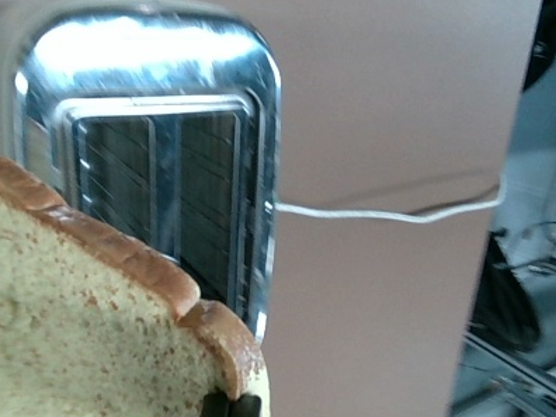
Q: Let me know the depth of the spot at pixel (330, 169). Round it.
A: Approx. 60cm.
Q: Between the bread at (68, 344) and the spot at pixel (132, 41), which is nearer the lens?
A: The bread at (68, 344).
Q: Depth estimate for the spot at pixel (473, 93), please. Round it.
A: Approx. 68cm.
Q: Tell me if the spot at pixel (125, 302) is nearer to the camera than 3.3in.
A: No.
